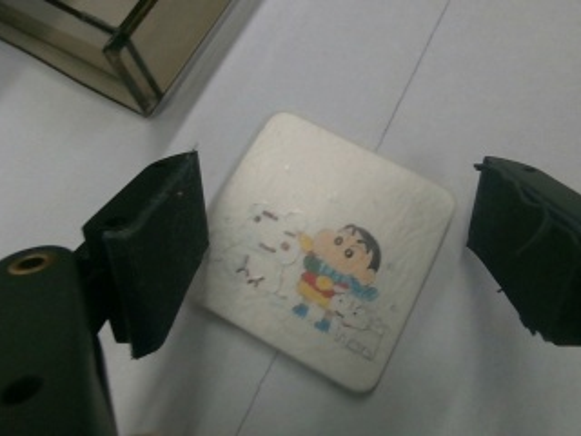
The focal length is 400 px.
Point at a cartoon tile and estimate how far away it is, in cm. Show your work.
Location: (329, 220)
Edge pixels: (218, 199), (414, 297)
Apparent size = √((414 − 218)² + (297 − 199)²) = 219 px
Actual size ≈ 5.9 cm
Distance = focal length × actual size / apparent size = 400 × 5.9 / 219 = 10.8 cm
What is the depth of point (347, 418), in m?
0.10
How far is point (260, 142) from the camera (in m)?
0.11
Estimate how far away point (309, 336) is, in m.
0.10
